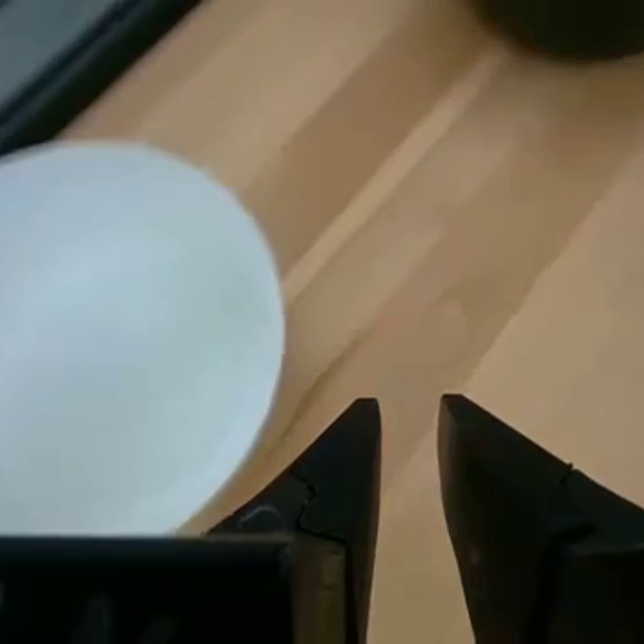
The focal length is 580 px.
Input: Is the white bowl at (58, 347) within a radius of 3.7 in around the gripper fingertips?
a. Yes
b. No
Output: b
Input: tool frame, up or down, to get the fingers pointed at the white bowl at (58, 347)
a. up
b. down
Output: b
